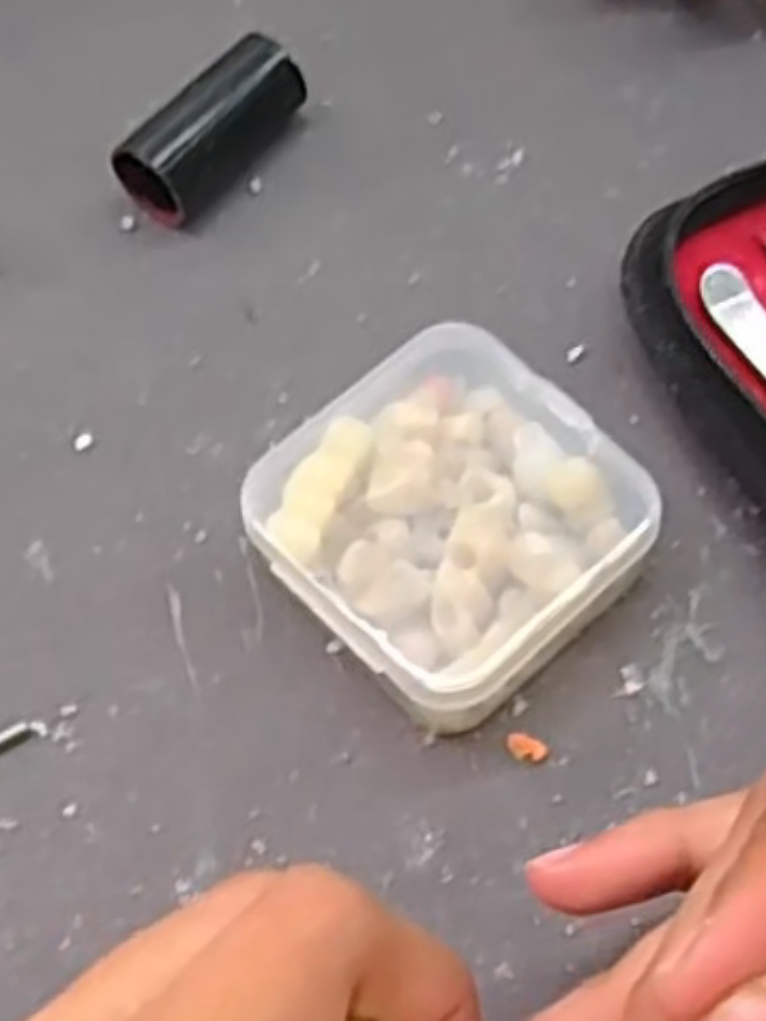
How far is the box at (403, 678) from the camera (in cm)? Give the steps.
Edges: (336, 395), (572, 640)
Real span ≈ 5.8 cm
Span in the image = √((572 - 336)² + (640 - 395)²) = 340 px
Focal length ≈ 1360 px
Depth = focal length · real span / span in the image = 1360 · 5.8 / 340 = 23.2 cm
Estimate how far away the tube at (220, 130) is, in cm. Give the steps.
Edges: (134, 203), (287, 51)
Real span ≈ 4.3 cm
Span in the image = √((287 - 134)² + (203 - 51)²) = 216 px
Depth = focal length · real span / span in the image = 1360 · 4.3 / 216 = 27.1 cm
